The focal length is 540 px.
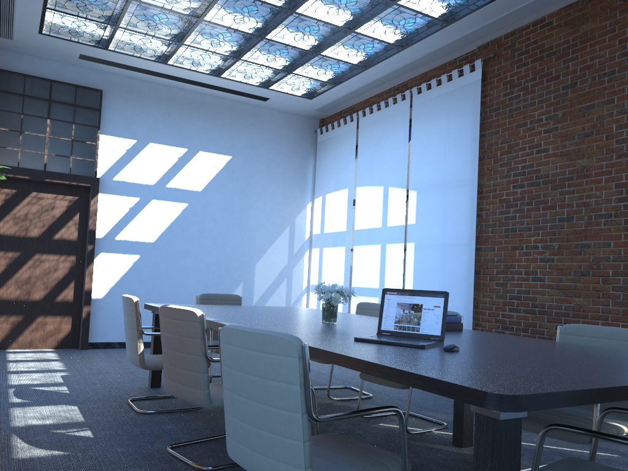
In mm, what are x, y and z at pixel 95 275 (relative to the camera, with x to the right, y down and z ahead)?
(-3127, 264, 7773)

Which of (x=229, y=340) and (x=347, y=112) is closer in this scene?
(x=229, y=340)

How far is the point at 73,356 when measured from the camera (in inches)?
276

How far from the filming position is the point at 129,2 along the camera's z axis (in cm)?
585

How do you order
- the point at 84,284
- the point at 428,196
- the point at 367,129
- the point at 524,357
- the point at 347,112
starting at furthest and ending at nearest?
the point at 347,112 > the point at 367,129 > the point at 84,284 > the point at 428,196 > the point at 524,357

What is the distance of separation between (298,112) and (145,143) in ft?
8.76

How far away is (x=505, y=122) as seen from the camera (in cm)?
602

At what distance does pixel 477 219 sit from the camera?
6286mm

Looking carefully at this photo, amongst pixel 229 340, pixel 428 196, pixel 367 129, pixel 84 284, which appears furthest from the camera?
pixel 367 129

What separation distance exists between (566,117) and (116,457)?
496cm

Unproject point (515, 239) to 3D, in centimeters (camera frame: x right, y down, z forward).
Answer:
(215, -19, 580)

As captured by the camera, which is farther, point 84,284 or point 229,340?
point 84,284

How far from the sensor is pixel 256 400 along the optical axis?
6.55ft

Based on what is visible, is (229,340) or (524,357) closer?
(229,340)

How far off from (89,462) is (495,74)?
5597 mm

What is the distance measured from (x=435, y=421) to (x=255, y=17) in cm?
462

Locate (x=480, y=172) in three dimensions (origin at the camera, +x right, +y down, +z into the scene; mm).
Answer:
(1928, -986, 6294)

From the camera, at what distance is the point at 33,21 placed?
640 cm

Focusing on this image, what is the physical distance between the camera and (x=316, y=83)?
313 inches

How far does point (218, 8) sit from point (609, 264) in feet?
15.5

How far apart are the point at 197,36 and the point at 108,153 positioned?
234cm

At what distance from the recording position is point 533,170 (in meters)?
5.67

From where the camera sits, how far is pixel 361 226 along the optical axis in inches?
322
